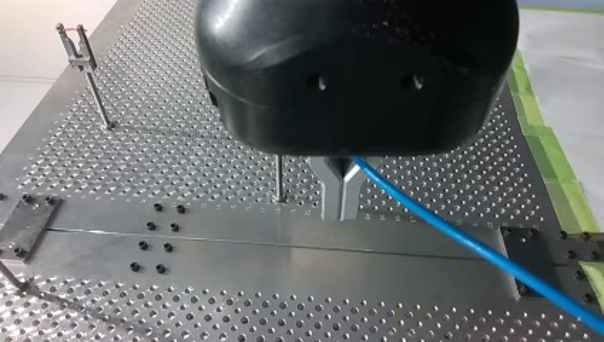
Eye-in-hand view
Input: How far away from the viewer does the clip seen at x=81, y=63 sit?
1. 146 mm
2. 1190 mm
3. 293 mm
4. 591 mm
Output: 4
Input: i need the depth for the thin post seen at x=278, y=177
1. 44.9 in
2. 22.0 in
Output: 2
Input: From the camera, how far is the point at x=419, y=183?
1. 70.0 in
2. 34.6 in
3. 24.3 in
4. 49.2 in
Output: 3
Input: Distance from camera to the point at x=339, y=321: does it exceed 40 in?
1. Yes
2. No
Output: 2
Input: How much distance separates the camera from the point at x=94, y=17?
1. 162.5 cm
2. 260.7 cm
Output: 1
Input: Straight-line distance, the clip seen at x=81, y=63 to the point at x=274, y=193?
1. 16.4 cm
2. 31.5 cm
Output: 2
